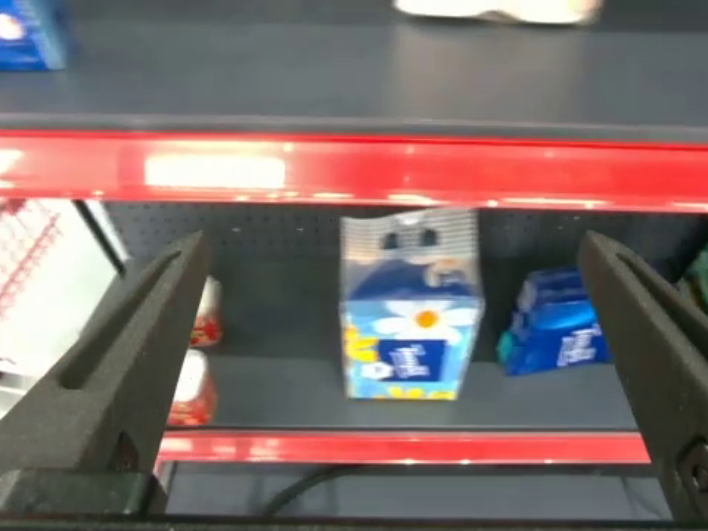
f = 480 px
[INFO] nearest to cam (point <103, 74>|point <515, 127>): Point <515, 127>
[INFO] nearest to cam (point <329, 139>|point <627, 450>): Point <329, 139>
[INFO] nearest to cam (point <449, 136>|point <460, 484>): Point <449, 136>
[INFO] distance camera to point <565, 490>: 90.1 centimetres
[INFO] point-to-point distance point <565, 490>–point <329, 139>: 89.1 centimetres
